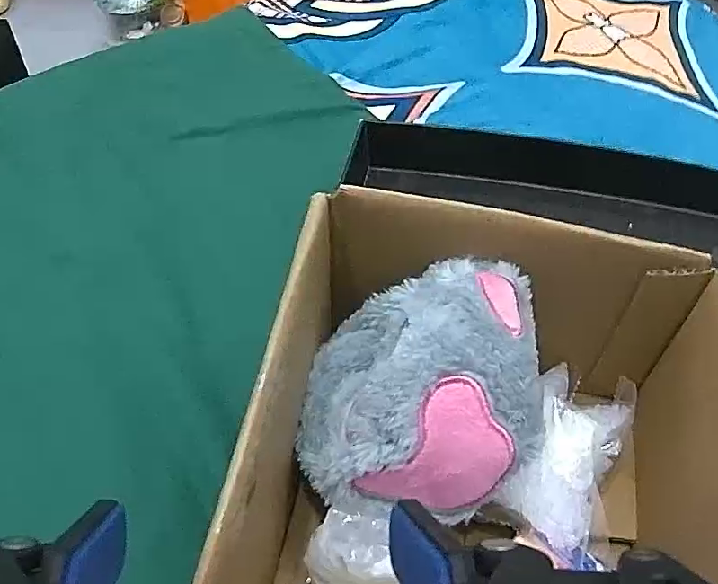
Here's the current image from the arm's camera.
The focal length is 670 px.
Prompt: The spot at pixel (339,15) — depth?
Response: 52.5 centimetres

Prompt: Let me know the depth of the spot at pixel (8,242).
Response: 37.7 centimetres

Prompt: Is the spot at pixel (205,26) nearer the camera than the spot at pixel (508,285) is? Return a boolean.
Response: false

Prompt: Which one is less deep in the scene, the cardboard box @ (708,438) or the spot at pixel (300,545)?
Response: the cardboard box @ (708,438)

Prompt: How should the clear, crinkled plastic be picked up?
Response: Pinch a loose fold gently and lift slowly so the thin plastic doesn't tear.

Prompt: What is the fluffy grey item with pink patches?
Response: A plush toy

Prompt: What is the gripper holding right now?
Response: Nothing, it's open

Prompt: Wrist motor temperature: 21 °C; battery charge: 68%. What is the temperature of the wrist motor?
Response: The wrist motor is at 21 °C.

